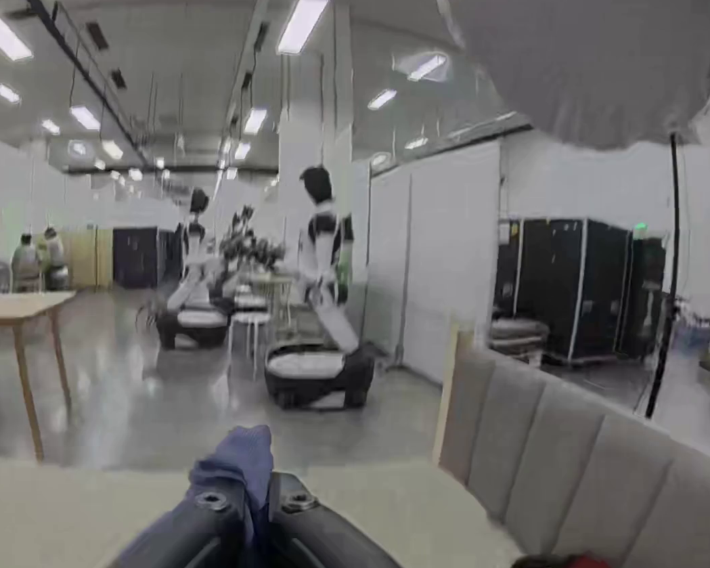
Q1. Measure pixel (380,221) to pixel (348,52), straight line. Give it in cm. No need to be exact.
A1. Looks like 367 cm.

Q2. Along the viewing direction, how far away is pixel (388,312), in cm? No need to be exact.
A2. Looks like 358 cm.

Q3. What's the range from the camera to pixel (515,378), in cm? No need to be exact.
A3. Roughly 79 cm.

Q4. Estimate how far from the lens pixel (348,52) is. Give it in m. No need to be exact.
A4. 5.63 m, roughly.

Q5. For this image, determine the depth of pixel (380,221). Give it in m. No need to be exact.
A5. 3.77 m or so.

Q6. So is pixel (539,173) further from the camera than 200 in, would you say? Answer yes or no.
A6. Yes.

